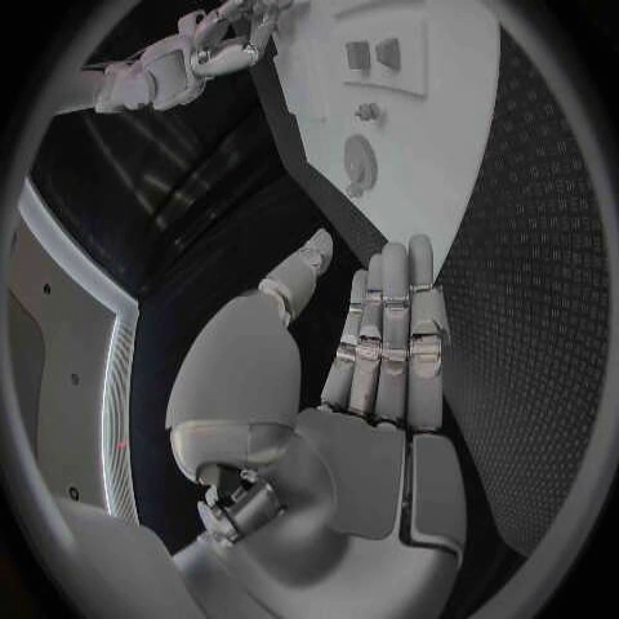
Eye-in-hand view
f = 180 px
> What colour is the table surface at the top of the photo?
The table surface is white or pale grey.
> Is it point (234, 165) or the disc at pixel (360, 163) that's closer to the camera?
disc at pixel (360, 163)
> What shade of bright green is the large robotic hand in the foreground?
The large robotic hand is not green; it is grey.
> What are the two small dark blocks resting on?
A pale tabletop
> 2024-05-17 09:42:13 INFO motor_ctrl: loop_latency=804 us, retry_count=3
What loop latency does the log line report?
The log line reports a loop latency of 804 us.
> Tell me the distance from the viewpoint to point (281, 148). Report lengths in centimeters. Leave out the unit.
45
